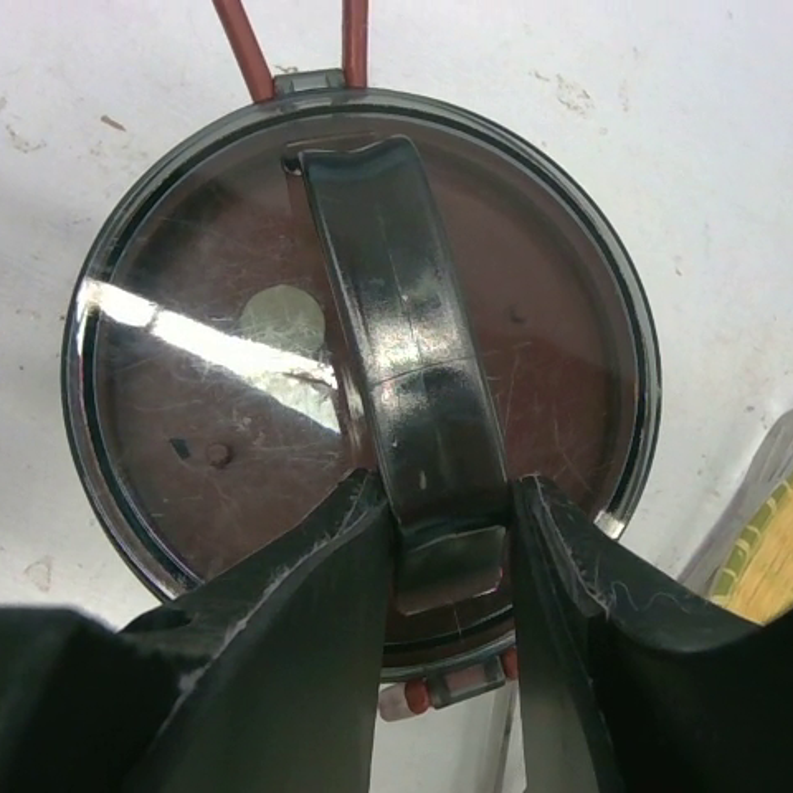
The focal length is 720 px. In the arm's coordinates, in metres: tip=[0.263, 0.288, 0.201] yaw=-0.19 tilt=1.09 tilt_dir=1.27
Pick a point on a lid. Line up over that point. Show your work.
Lid: pixel (217, 425)
Where the gripper would land: (447, 483)
Error right in the image: about -0.050 m
Error up in the image: about 0.014 m
Image right, in the arm's axes = (cos(yaw), sin(yaw)) = (cos(-0.19), sin(-0.19)) = (0.982, -0.189)
Image up, in the arm's axes = (-sin(yaw), cos(yaw)) = (0.189, 0.982)
Move = error right * image right + error up * image up = -0.050 * (0.982, -0.189) + 0.014 * (0.189, 0.982) = (-0.046, 0.023) m
Goal = tip + move = (0.263, 0.288) + (-0.046, 0.023) = (0.217, 0.311) m
Distance to move = sqrt((-0.046)^2 + 0.023^2) = 0.051 m
Lined up before moving (within 0.02 m)? 0.051 >= 0.02, so no
